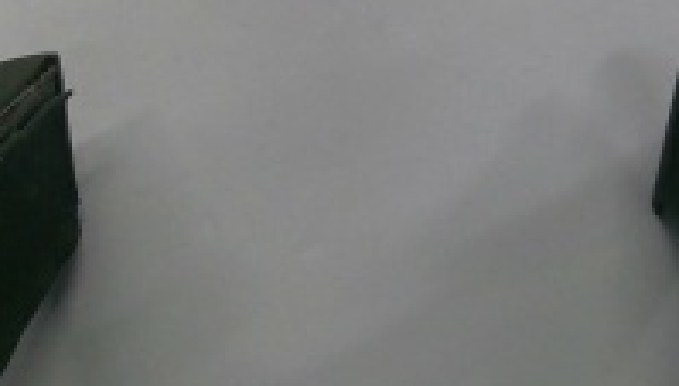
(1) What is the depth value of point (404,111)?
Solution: 114 mm
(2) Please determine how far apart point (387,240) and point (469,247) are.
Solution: 12 mm
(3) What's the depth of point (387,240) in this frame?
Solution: 108 mm
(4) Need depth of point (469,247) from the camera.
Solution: 108 mm
